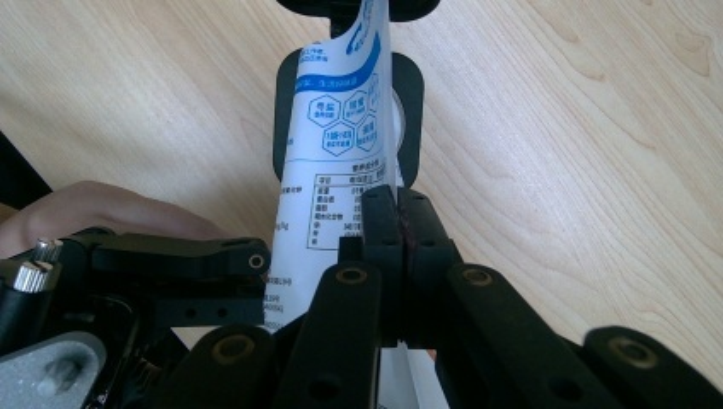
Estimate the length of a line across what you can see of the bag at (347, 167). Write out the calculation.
Actual size ≈ 4.5 cm
Opposite edges: (285, 159), (400, 174)
Size in the image = √((400 − 285)² + (174 − 159)²) = 116 px
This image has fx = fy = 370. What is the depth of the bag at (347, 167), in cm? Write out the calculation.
Distance = focal length × actual size / size in the image = 370 × 4.5 / 116 = 14.4 cm
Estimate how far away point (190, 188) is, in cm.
26.6
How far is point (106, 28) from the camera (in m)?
0.26
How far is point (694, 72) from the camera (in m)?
0.27
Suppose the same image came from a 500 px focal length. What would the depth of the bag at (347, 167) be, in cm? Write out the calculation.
Distance = focal length × actual size / size in the image = 500 × 4.5 / 116 = 19.4 cm
